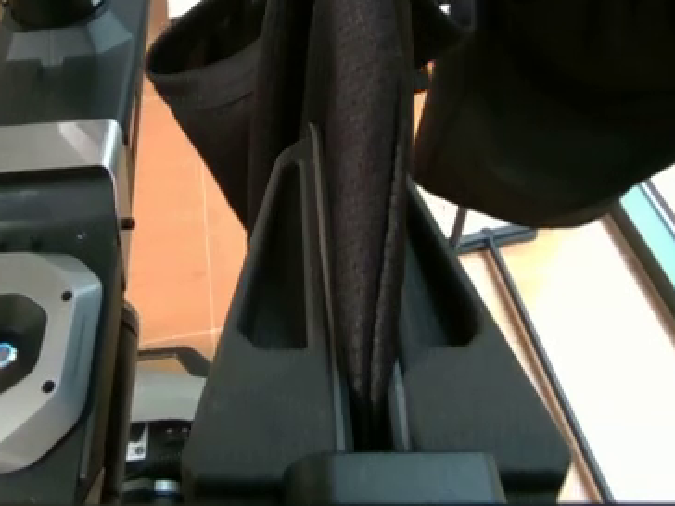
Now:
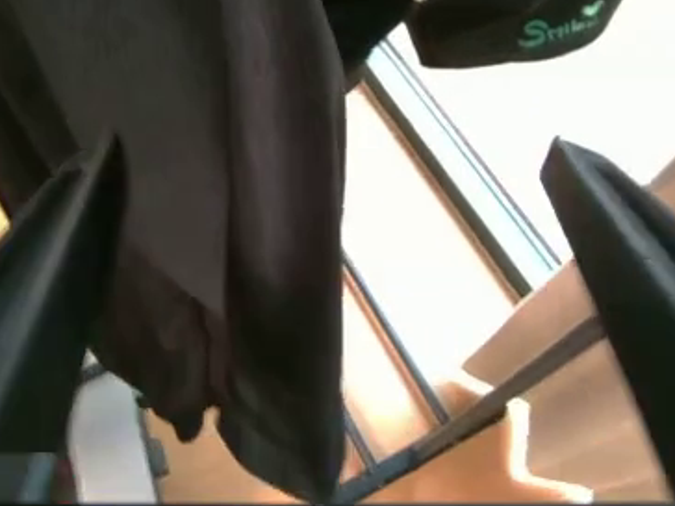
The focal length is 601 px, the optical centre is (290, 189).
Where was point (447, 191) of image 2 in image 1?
out of view
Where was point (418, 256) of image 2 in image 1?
[641, 401]
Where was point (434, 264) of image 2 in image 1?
[661, 414]
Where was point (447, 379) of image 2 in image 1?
out of view
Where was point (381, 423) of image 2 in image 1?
out of view
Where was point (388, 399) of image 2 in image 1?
out of view
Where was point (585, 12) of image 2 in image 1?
out of view
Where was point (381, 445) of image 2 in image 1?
out of view
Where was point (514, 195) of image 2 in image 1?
out of view
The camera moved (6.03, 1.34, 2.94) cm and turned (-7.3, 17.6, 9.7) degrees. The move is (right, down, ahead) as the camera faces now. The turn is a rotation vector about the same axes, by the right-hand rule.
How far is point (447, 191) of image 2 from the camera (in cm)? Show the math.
Match in image 1: out of view, so can't triangulate
Depth ≈ 140.3 cm
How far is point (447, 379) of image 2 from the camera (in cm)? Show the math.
Match in image 1: out of view, so can't triangulate
Depth ≈ 118.9 cm
